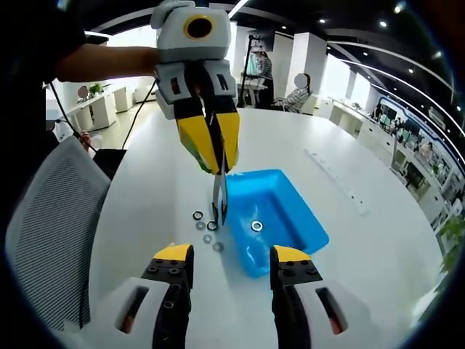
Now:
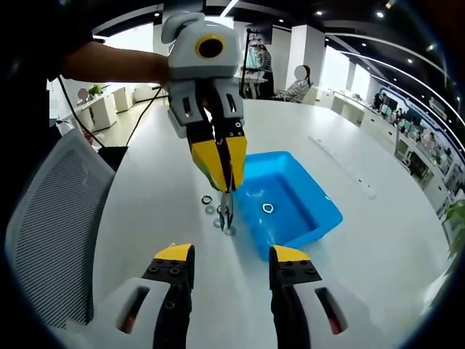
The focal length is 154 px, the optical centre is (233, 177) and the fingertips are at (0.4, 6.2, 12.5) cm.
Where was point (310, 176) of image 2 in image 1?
[299, 195]
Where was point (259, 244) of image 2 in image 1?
[246, 263]
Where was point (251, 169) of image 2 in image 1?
[242, 185]
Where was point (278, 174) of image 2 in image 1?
[269, 192]
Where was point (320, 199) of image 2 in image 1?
[308, 219]
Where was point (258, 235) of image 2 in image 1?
[246, 253]
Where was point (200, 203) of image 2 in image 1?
[191, 218]
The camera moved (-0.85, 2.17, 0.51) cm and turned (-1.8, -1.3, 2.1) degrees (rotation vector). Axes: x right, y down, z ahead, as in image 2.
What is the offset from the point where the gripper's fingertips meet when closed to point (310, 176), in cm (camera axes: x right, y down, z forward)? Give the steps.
Same point in image 1: (299, 195)
Lens distortion: too large to triangulate
Depth by eye: about 22.8 cm
Right of the camera: about 12.5 cm
Down from the camera: about -0.2 cm
From the fingertips = (right, down, depth) - fingertips = (12.5, -0.2, 22.8) - (0.4, 6.2, 12.5) = (12.1, -6.4, 10.3) cm
Would the fingertips close on that exact spot? no
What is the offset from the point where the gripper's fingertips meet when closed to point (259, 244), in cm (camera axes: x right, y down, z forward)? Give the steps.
Same point in image 1: (246, 263)
Lens distortion: too large to triangulate
Depth by eye: about 18.2 cm
Right of the camera: about 3.2 cm
Down from the camera: about 8.6 cm
From the fingertips = (right, down, depth) - fingertips = (3.2, 8.6, 18.2) - (0.4, 6.2, 12.5) = (2.8, 2.4, 5.7) cm
Would the fingertips close on that exact spot? no
